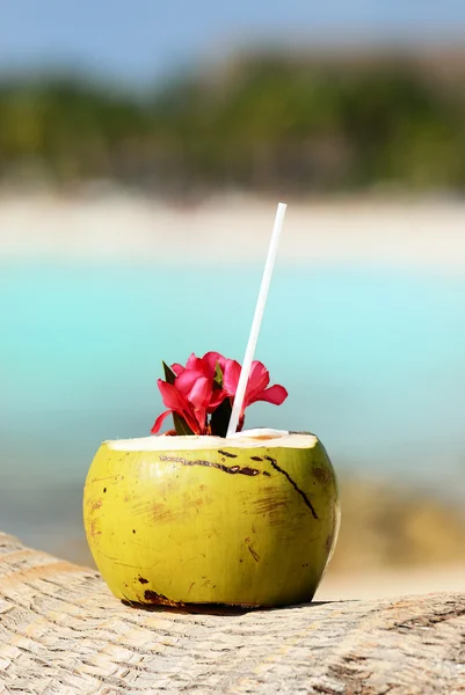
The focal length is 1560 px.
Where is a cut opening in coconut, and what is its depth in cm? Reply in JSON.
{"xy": [217, 441], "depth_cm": 96.9}
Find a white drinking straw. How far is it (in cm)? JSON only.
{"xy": [256, 321], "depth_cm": 98.5}
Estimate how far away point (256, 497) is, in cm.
95.4
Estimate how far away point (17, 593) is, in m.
1.080
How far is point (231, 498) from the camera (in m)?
0.951
